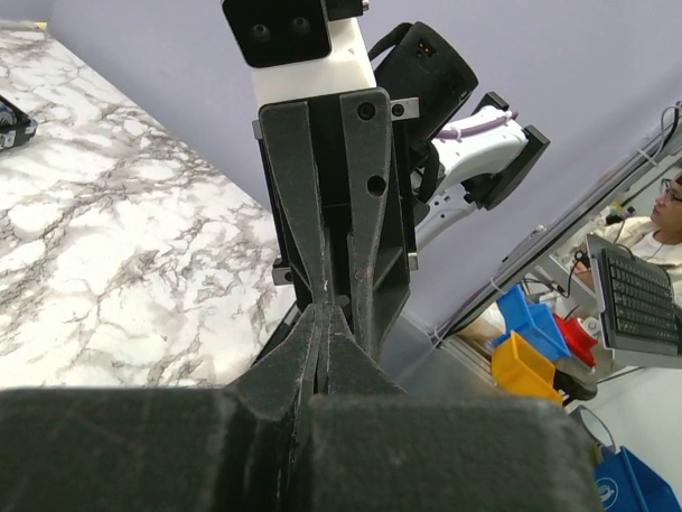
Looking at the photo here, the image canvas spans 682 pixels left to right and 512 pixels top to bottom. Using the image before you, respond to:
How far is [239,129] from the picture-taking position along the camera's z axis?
0.894 metres

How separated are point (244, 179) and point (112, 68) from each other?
1.137ft

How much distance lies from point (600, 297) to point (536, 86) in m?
0.362

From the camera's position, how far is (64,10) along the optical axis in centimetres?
88.5

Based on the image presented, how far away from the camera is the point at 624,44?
677 mm

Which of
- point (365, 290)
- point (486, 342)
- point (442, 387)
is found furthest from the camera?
point (486, 342)

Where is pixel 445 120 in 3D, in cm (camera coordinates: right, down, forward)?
(6.8, -8.9, 28.7)

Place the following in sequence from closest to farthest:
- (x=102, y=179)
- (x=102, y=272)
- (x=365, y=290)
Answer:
1. (x=365, y=290)
2. (x=102, y=272)
3. (x=102, y=179)

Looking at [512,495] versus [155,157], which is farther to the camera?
[155,157]

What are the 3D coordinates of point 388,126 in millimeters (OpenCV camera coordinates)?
(20, -56, 189)

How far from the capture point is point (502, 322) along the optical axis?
41.90 inches

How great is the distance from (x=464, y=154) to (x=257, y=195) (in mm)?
603

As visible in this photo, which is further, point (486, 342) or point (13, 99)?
point (486, 342)

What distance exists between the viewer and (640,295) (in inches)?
27.41

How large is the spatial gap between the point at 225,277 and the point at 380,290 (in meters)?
0.517

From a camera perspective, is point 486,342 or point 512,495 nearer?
point 512,495

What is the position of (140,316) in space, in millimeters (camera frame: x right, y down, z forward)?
(-251, 76, 546)

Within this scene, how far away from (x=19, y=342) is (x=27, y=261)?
111mm

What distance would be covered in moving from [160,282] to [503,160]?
46.6 centimetres

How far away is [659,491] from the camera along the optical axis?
1.997m

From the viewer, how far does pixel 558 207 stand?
80.3 centimetres

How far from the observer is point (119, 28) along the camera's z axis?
2.857ft

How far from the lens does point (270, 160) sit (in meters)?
0.194
